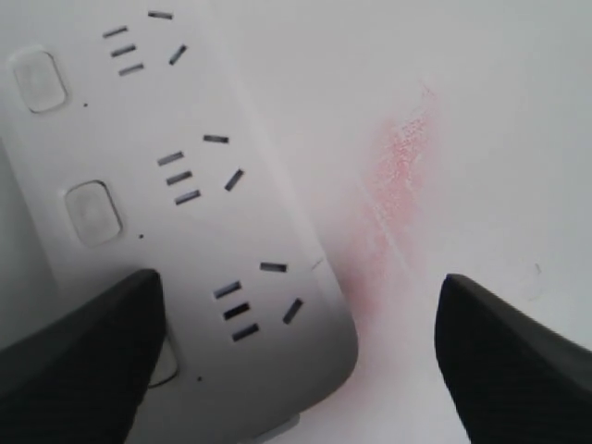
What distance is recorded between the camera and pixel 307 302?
12.7cm

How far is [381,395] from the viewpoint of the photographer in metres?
0.150

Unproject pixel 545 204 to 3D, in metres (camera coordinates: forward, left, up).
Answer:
(0.166, -0.090, -0.001)

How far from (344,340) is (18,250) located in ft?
0.341

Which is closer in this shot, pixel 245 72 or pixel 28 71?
pixel 28 71

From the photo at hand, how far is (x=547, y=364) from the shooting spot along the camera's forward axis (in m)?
0.075

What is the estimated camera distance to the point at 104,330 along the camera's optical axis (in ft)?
0.291

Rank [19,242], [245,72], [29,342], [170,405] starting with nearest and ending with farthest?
1. [29,342]
2. [170,405]
3. [19,242]
4. [245,72]

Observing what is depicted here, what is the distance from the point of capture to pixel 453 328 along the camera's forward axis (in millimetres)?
110

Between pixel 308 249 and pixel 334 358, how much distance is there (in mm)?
31

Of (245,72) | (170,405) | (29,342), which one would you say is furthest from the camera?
(245,72)

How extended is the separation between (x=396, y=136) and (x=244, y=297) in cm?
8.1

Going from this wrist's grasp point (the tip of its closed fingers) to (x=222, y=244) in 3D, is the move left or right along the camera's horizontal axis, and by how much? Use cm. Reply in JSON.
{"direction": "left", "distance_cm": 2.2}

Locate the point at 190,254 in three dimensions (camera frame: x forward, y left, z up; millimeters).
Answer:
(127, 29, -15)

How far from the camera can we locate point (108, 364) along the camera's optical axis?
0.091 metres

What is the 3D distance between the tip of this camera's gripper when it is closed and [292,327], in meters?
0.005

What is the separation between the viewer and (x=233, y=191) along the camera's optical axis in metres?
0.132

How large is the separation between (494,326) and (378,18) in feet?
0.404

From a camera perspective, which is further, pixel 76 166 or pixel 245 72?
pixel 245 72

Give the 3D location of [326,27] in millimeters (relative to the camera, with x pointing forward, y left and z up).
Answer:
(169, -12, 65)

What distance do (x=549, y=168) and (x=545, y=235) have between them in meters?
0.025

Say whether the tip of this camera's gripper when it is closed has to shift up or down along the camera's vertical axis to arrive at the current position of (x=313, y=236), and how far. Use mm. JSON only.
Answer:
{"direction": "up", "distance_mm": 24}

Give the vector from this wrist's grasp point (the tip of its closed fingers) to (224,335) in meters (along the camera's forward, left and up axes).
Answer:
(0.002, 0.020, -0.002)

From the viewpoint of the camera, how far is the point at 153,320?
11.3cm

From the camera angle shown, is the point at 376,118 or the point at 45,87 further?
the point at 376,118

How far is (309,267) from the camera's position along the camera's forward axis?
0.424 ft

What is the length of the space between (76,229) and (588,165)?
17.5 cm
